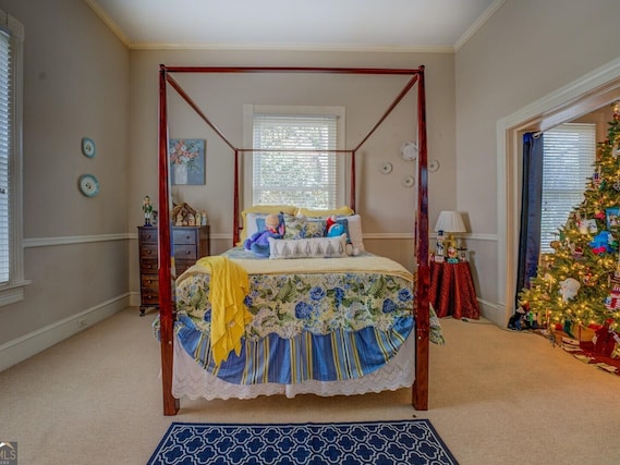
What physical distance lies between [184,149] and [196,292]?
2659mm

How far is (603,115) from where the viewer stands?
374cm

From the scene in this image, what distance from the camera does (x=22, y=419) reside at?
1.60m

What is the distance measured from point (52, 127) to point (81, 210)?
78cm

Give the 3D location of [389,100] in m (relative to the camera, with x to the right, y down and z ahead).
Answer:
(1.01, -1.68, 3.96)

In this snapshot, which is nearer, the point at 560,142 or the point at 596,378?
the point at 596,378

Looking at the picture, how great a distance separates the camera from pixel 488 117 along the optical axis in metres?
3.43

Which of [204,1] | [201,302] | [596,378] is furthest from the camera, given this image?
[204,1]

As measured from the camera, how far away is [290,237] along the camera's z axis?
276 centimetres

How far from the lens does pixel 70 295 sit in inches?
110

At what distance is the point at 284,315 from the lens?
1759 millimetres

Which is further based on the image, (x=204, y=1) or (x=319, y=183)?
(x=319, y=183)

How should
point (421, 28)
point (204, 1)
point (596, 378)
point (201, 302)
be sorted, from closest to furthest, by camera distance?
point (201, 302) < point (596, 378) < point (204, 1) < point (421, 28)

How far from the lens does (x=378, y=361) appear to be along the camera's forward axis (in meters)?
1.78

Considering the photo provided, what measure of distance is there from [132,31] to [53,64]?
1.24 meters

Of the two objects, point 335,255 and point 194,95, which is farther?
point 194,95

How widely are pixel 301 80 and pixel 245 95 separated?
72 centimetres

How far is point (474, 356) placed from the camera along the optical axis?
2532 millimetres

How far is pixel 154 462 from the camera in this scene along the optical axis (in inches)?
53.2

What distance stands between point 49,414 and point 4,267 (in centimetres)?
119

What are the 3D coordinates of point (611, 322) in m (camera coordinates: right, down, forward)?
(2.24, 0.67, 2.39)

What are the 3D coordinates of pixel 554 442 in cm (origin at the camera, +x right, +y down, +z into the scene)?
(120, 103, 157)

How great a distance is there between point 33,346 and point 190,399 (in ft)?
5.26
